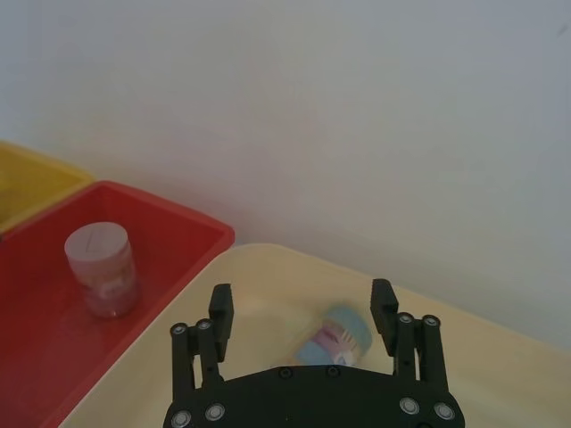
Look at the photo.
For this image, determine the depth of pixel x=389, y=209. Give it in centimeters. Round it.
roughly 33 cm
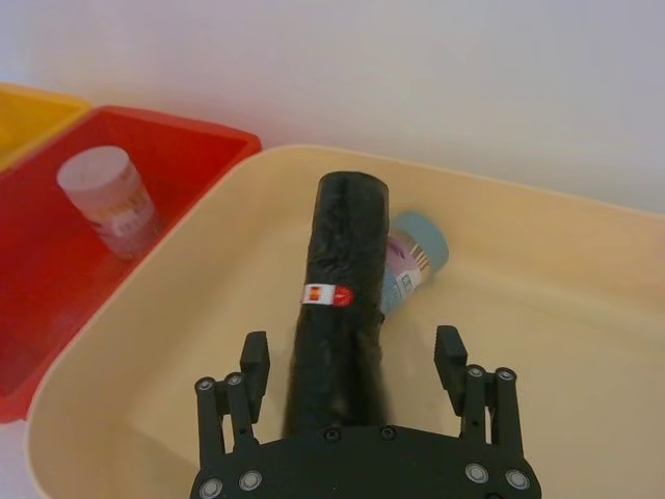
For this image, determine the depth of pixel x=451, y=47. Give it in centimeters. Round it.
roughly 27 cm
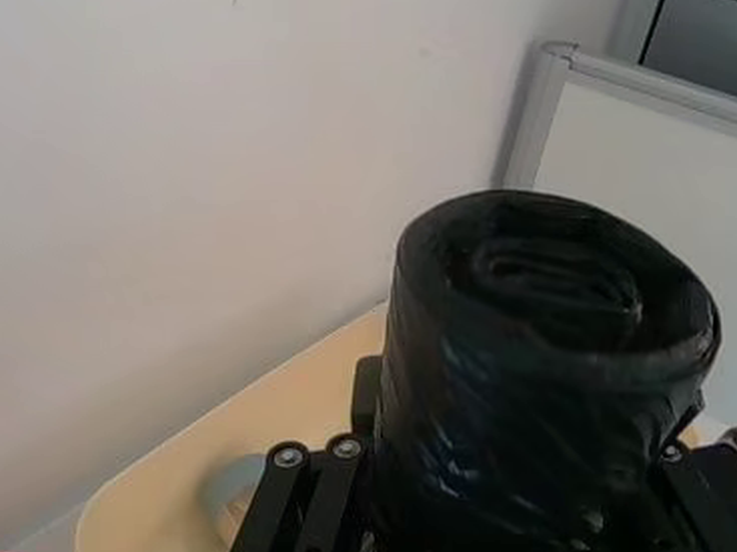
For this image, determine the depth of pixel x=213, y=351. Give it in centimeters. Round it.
roughly 55 cm
